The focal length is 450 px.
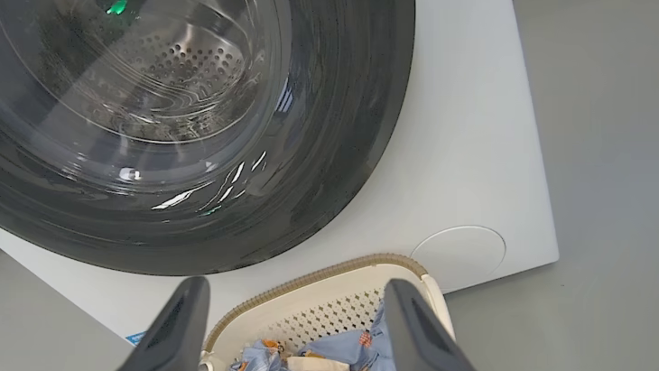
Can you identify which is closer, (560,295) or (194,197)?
(194,197)

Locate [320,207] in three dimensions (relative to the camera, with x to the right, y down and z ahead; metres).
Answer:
(-0.008, 0.019, 0.404)

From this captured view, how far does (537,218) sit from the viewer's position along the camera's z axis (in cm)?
47.8

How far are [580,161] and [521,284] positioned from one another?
0.674 feet

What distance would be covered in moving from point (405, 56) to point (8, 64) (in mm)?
345

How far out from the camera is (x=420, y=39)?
1.180ft

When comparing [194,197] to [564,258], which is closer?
[194,197]

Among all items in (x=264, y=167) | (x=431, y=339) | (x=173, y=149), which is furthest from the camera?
(x=173, y=149)

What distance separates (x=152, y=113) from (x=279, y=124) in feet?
0.468

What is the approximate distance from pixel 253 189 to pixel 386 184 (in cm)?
12.9

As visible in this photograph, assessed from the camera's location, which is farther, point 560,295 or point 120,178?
point 560,295

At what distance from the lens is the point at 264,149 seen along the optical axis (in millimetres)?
399

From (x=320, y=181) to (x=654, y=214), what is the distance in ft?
1.296

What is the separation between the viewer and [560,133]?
0.687 meters

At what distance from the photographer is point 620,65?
734 millimetres

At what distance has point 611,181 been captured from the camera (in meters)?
0.588

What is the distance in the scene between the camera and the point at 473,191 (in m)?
0.453

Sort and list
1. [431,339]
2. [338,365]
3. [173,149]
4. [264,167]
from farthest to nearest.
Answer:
[338,365], [173,149], [264,167], [431,339]

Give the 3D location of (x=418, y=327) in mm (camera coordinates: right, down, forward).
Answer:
(18, 29, 95)

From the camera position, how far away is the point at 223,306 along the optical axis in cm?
54.5

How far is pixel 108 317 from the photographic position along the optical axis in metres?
0.562

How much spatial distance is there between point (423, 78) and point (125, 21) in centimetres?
25.8

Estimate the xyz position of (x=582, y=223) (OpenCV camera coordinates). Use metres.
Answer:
(0.298, 0.046, 0.564)
